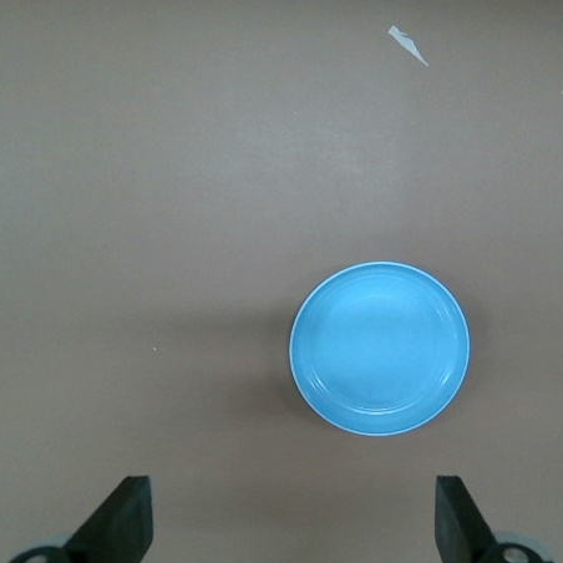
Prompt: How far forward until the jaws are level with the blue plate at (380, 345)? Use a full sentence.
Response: The fingertips would come level with the blue plate at (380, 345) after a forward move of 0.380 meters.

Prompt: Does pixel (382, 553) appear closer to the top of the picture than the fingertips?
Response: No.

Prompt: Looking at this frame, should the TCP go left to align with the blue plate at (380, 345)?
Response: no

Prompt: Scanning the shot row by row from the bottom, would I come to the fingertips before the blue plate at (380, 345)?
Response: Yes.

